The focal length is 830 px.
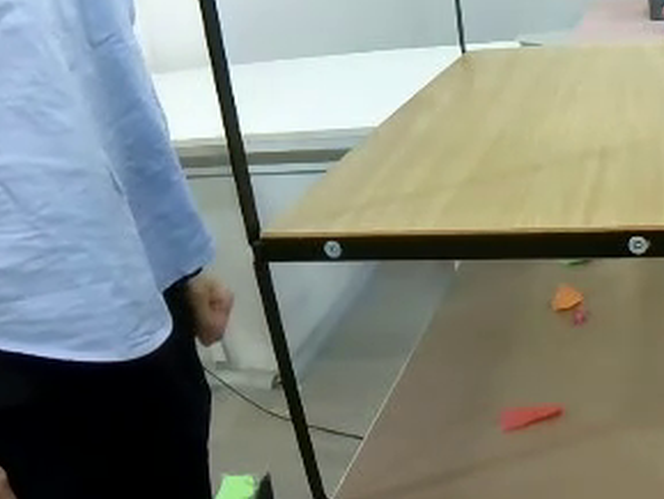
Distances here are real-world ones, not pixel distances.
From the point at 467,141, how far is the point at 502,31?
10.213ft

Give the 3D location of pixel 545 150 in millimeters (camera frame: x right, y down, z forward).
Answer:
(106, -50, 404)

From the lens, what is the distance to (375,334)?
2.305 meters

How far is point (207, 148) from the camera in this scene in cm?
132.6

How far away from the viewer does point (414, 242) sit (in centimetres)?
34.3

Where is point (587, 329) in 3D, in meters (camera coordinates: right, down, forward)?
(0.175, 0.056, 0.551)

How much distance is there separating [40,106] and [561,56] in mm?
386

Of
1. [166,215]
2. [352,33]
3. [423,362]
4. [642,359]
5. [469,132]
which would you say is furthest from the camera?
[352,33]

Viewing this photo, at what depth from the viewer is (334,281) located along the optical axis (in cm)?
239.5

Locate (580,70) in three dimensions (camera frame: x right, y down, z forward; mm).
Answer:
(173, -128, 558)

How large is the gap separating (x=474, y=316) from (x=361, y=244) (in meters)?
0.269

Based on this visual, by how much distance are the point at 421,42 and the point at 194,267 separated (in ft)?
8.812

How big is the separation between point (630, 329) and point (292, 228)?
285 millimetres

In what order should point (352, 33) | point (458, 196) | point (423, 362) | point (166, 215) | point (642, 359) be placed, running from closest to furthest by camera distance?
point (458, 196), point (642, 359), point (423, 362), point (166, 215), point (352, 33)

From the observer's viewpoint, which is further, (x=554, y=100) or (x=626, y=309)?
(x=626, y=309)

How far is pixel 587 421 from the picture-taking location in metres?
0.456

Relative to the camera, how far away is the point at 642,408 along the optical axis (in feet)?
1.498

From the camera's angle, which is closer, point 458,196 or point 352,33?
point 458,196

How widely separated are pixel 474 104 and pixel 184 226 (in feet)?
1.089

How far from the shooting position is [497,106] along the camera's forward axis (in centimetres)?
50.0

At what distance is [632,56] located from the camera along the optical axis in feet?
1.901

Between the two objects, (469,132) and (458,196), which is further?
(469,132)

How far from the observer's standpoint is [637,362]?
1.638 ft
